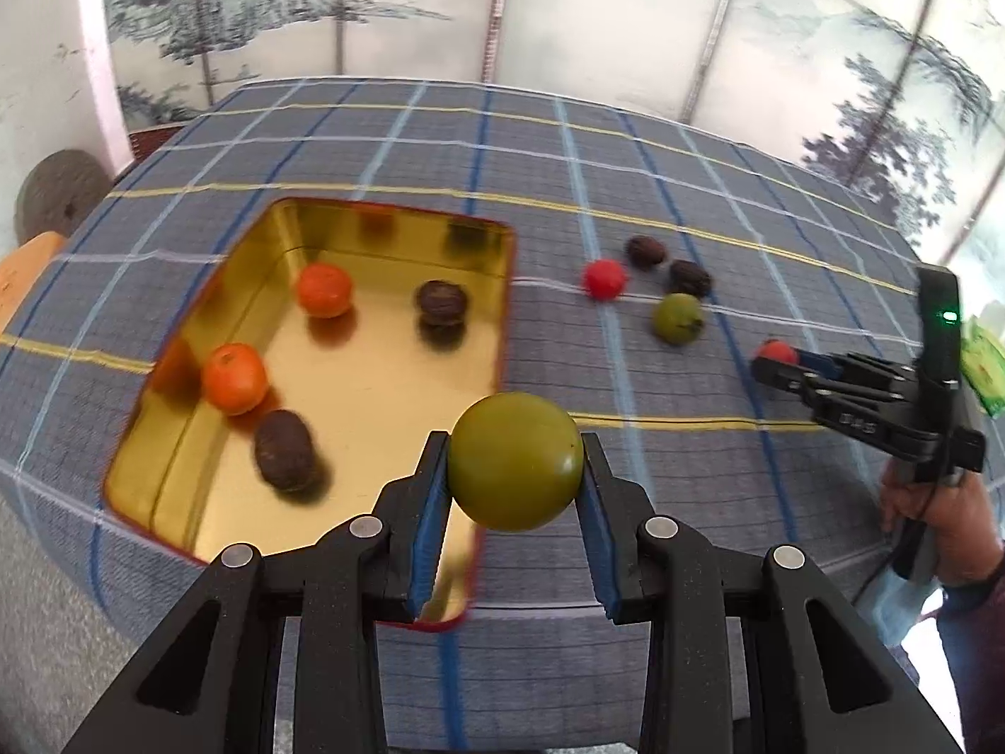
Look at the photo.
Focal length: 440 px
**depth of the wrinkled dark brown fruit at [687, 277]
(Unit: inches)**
12.4

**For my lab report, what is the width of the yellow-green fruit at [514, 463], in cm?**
3.3

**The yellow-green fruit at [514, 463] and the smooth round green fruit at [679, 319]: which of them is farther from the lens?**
smooth round green fruit

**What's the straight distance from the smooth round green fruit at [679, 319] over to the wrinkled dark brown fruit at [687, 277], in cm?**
5.5

